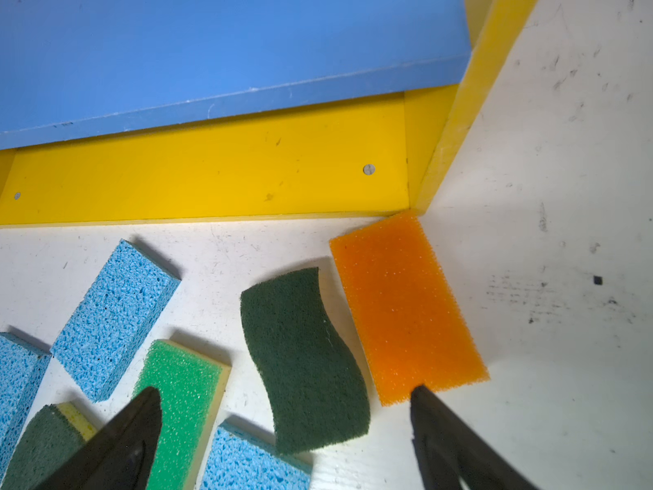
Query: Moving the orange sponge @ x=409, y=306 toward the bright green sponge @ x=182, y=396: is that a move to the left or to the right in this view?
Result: left
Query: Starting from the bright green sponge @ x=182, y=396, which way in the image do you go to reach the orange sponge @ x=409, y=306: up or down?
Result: up
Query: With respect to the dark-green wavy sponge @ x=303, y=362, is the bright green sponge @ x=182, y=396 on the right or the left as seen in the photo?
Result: left
